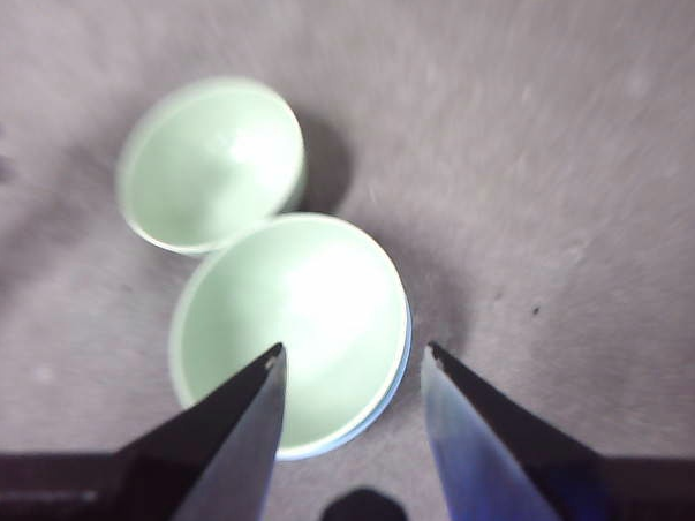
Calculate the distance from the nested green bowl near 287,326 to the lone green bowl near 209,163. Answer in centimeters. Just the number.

15.2

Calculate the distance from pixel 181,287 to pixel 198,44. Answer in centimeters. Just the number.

24.1

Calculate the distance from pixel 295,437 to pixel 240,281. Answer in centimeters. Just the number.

10.7

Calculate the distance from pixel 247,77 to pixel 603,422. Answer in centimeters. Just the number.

38.0

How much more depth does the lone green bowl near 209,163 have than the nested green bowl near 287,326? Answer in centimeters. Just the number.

5.9

